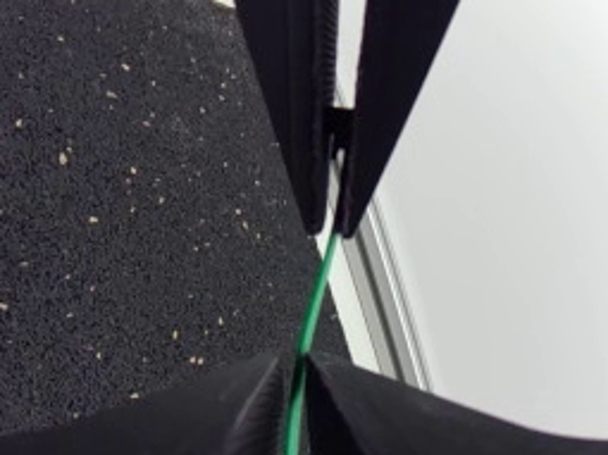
The range from the camera to the spot at pixel (528,244) is 20 in.
The Euclidean distance from the spot at pixel (528,244) to the spot at pixel (292,48) measures 19 in.
From the viewpoint of this photo, the spot at pixel (292,48) is 3 in away.
In camera coordinates, the spot at pixel (63,110) has a depth of 11 in.
The range from the camera to the spot at pixel (547,320) is 20 in.
